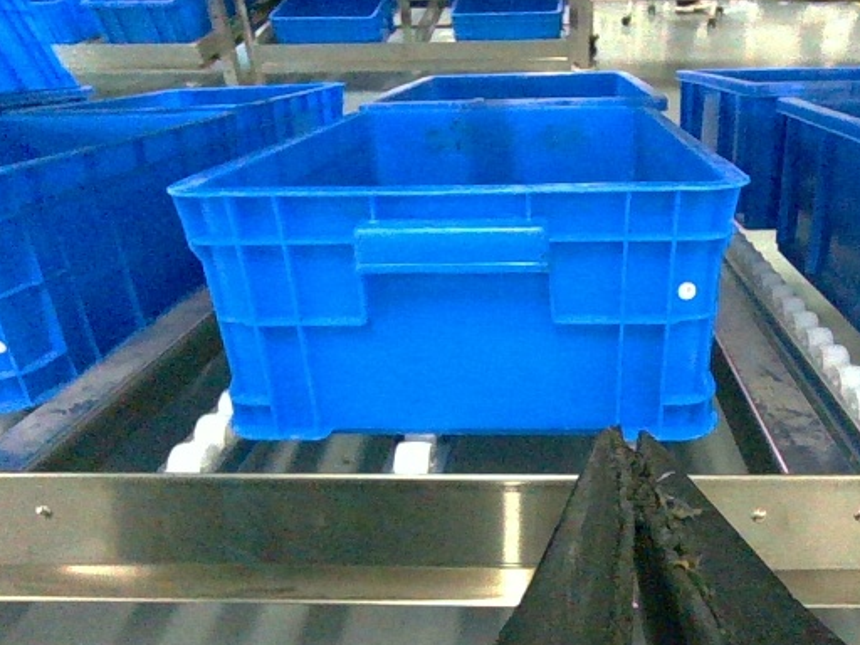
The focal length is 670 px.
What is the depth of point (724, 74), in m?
1.033
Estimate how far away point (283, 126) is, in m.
0.913
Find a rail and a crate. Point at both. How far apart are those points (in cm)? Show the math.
Rail: at (286, 536), depth ≈ 37.3 cm
Crate: at (454, 283), depth ≈ 36.3 cm
Offset in the image plane ≈ 16.9 cm
Depth offset = 37.3 - 36.3 = 1.0 cm
Total distance = √(offset in the image plane² + depth offset²) = √(16.9² + 1.0²) = 16.9 cm
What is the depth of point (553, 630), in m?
0.063
